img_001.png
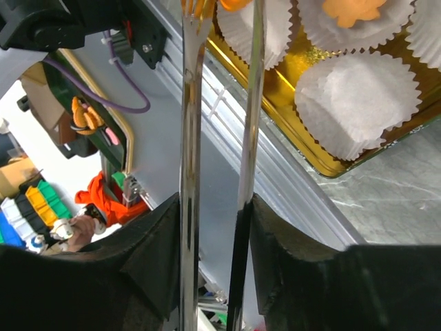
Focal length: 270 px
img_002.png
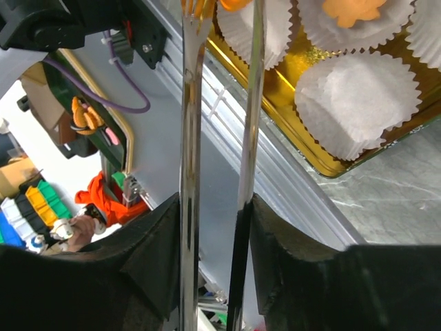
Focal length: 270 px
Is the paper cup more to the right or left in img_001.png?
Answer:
right
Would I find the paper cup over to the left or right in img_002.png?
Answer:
right
